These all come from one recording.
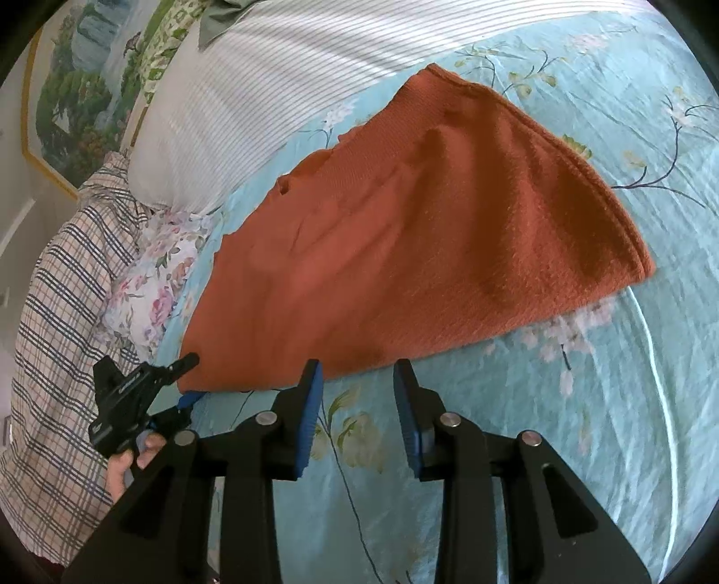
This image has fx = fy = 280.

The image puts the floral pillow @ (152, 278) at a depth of 22.6 inches.
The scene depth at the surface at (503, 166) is 5.5 inches.
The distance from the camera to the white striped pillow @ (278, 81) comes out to 14.1 inches.
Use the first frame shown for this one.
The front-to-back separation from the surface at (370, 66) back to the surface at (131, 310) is 8.2 inches.
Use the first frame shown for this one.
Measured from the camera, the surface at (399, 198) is 8.3 inches away.
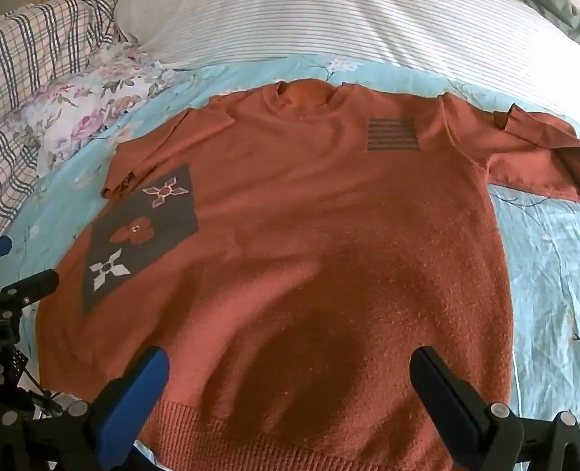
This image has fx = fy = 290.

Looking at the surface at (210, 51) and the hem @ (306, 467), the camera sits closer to the hem @ (306, 467).
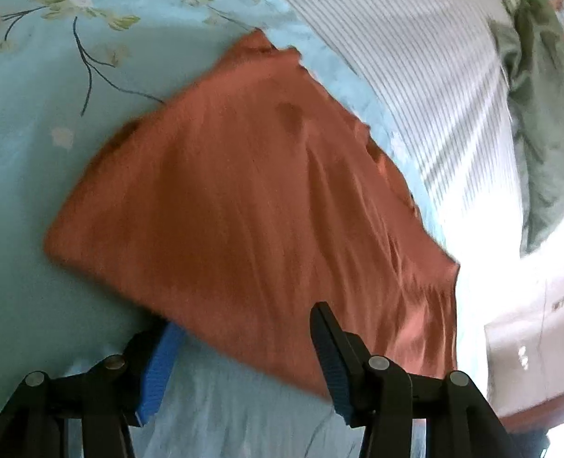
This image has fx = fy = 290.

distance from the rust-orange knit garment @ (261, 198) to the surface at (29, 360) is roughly 5.2 inches
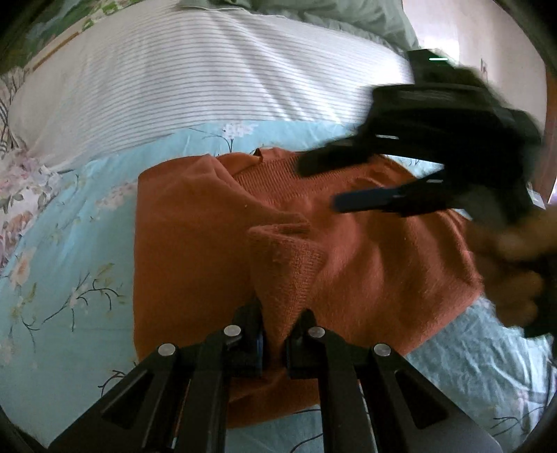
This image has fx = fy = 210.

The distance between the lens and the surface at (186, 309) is 4.9 inches.
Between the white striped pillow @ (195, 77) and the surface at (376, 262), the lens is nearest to the surface at (376, 262).
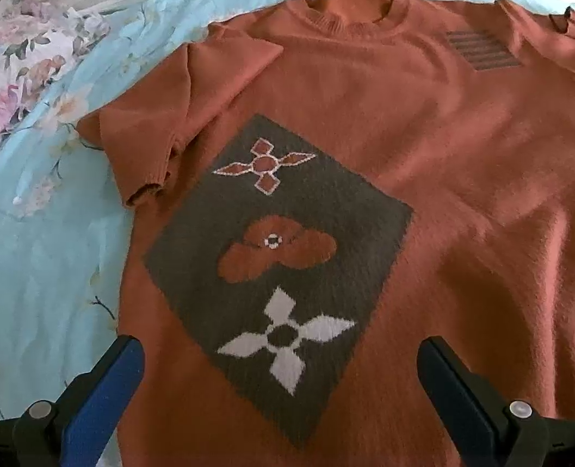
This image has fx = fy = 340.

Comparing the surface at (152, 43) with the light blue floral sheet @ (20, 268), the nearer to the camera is the light blue floral sheet @ (20, 268).
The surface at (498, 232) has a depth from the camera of 7.4 inches.
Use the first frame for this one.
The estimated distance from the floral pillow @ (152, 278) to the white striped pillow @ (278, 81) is 21.6 inches.
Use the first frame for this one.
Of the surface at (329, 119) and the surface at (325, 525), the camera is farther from the surface at (329, 119).
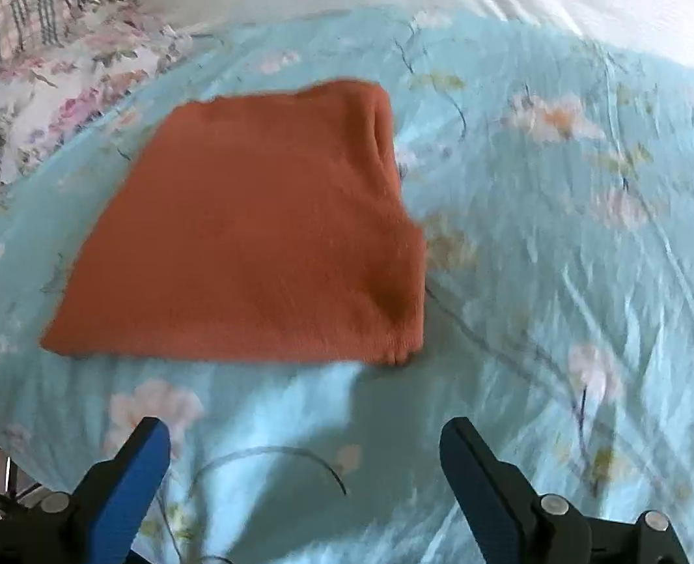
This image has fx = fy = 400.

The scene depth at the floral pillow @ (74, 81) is 20.6 inches.
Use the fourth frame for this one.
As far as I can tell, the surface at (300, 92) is 14.6 inches from the camera.
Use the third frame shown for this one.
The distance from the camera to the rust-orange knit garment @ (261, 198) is 6.2 inches.
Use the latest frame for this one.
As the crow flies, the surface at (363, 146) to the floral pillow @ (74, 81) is 23.3 inches.
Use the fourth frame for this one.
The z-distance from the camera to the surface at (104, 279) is 6.8 inches.
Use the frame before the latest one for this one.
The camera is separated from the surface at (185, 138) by 10.8 inches.
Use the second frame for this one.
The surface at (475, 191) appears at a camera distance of 10.1 inches.
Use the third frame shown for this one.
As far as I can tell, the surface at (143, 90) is 5.4 inches from the camera.
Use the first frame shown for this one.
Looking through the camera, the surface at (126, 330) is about 21.1 inches away.
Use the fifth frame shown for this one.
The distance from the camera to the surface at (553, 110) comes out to 9.9 inches.
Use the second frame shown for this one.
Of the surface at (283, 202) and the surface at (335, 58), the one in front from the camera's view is the surface at (283, 202).
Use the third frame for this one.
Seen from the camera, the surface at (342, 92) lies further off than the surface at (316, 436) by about 8.4 inches.
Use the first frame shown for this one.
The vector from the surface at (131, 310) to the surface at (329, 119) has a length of 25.0 inches.
